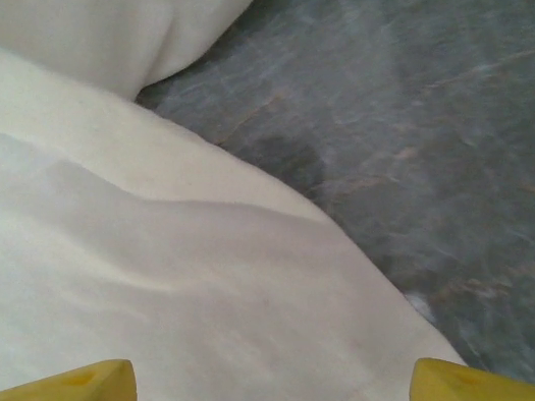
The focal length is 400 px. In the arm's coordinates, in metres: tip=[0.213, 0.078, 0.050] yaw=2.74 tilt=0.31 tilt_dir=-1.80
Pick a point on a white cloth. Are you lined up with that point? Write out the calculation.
White cloth: pixel (105, 235)
Going straight down, the gripper lands at: (279, 315)
Gap right in the picture ≈ -0.057 m
Gap up in the picture ≈ 0.028 m
Picture right, in the arm's axes = (cos(yaw), sin(yaw)) = (cos(2.74), sin(2.74)) = (-0.920, 0.391)
Picture up, in the arm's axes = (-sin(yaw), cos(yaw)) = (-0.391, -0.920)
Move = gap right × picture right + gap up × picture up = -0.057 × (-0.920, 0.391) + 0.028 × (-0.391, -0.920) = (0.041, -0.048) m
New position = tip + move = (0.213, 0.078) + (0.041, -0.048) = (0.254, 0.030) m
Length of the move = √(0.041² + (-0.048)²) = 0.063 m
Lined up (within 0.02 m)? 0.063 ≥ 0.02, so no
